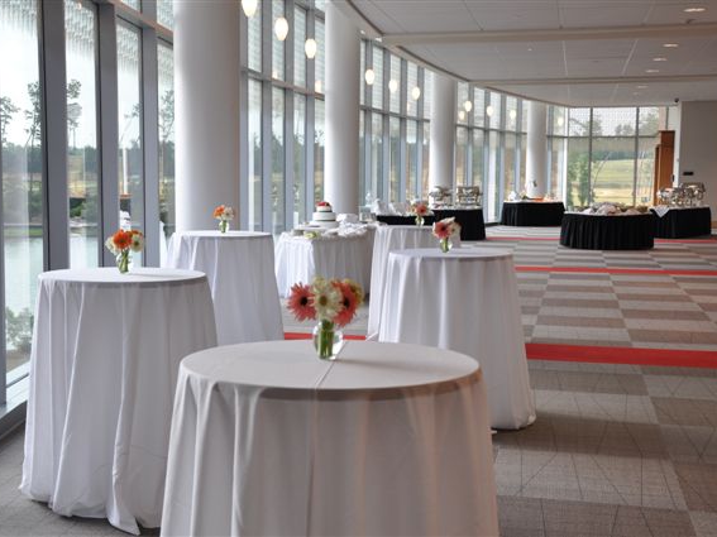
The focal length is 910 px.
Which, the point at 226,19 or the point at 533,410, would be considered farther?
the point at 226,19

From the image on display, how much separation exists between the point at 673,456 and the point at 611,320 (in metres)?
4.48

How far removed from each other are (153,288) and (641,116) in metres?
31.2

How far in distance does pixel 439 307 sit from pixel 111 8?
4.61 m

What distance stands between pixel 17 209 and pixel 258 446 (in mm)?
4303

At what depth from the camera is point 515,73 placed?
62.4 feet

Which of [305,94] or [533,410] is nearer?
[533,410]

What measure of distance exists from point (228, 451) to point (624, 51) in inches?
583

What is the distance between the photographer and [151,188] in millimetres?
9298

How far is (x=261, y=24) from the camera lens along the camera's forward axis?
13168 millimetres

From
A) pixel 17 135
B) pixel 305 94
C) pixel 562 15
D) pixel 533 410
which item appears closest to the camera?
pixel 533 410

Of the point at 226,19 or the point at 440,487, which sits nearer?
the point at 440,487

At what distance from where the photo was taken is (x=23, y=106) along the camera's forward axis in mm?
6194

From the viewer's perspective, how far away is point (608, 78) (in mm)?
19910

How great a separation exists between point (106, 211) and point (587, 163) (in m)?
27.1

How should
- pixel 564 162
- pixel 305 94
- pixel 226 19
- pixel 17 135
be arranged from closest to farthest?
1. pixel 17 135
2. pixel 226 19
3. pixel 305 94
4. pixel 564 162

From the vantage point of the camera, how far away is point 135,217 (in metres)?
9.07

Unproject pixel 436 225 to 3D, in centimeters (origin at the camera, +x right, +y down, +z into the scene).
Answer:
(48, -26, 559)

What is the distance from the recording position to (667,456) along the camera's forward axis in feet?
14.7

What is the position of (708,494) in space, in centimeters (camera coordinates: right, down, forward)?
(152, 98, 397)

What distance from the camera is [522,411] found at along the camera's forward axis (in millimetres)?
4939

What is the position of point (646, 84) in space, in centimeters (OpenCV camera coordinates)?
(656, -420, 2085)

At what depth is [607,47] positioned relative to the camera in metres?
15.3
